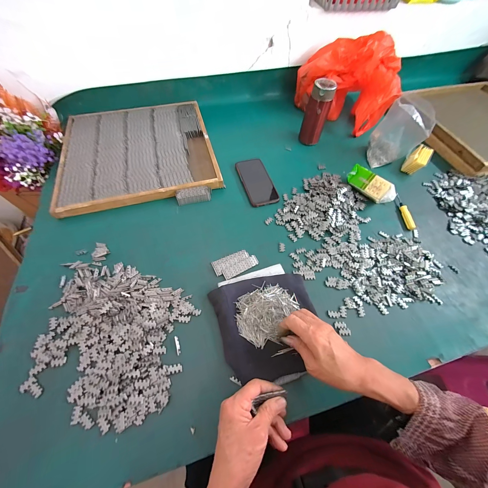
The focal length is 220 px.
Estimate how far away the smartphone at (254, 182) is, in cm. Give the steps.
Edges: (247, 159), (266, 205)
Physical size parallel to the image plane ≈ 13.2 cm
Apparent size = √((266 − 247)² + (205 − 159)²) = 50 px
Depth = focal length × physical size / apparent size = 220 × 13.2 / 50 = 58.1 cm
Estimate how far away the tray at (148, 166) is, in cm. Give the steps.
Edges: (49, 204), (221, 172)
Physical size parallel to the image plane ≈ 49.9 cm
Apparent size = √((221 − 49)² + (204 − 172)²) = 175 px
Depth = focal length × physical size / apparent size = 220 × 49.9 / 175 = 62.7 cm
